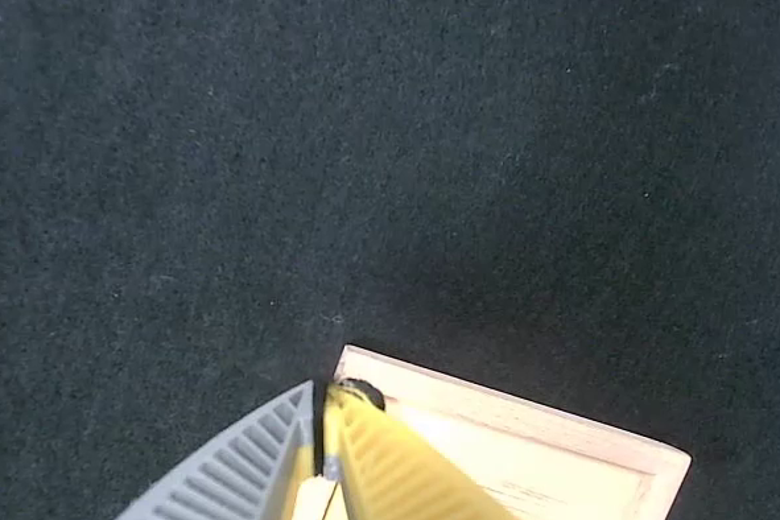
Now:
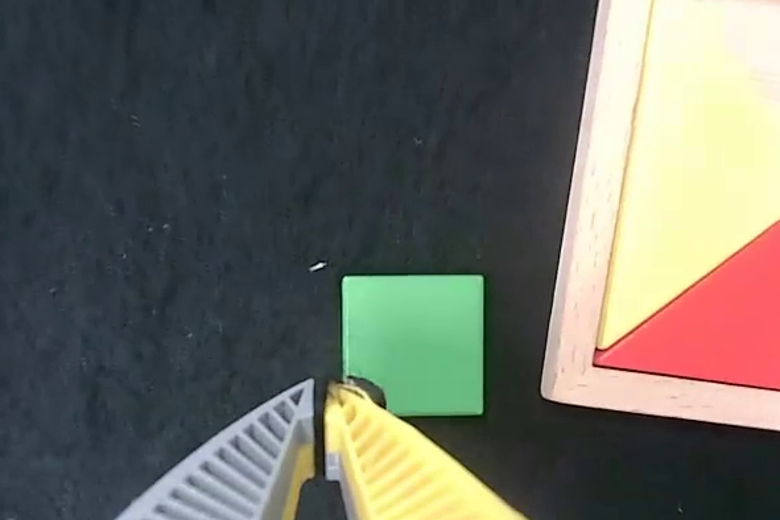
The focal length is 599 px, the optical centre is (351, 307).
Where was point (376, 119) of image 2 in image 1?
[117, 486]
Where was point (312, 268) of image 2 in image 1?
out of view
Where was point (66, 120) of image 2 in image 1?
out of view
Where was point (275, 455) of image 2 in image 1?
on the gripper
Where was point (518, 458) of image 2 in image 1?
out of view
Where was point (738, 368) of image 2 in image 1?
out of view
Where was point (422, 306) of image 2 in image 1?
out of view
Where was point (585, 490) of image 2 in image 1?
out of view
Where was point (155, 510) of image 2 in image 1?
on the gripper
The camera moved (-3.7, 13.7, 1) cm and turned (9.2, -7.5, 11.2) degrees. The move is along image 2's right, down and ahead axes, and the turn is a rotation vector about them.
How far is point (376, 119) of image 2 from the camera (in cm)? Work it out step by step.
Match in image 1: (117, 486)
Lens distortion: small
With the camera's turn undone = (117, 486) rotated by (-9.2, 7.5, -11.2) degrees = (240, 624)
Parallax in y = 624 - 119 = 505 px
Pixels from centre = 624 - 307 = 317 px
Depth = (focal length * move down - pixels from centre * move ahead) / parallax = (599 * 13.7 - 317 * 1) / 505 = (8206.3 - 317) / 505 = 7889.3 / 505 = 15.6 cm
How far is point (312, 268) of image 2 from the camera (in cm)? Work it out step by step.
Match in image 1: out of view, so can't triangulate
Depth: about 15.8 cm
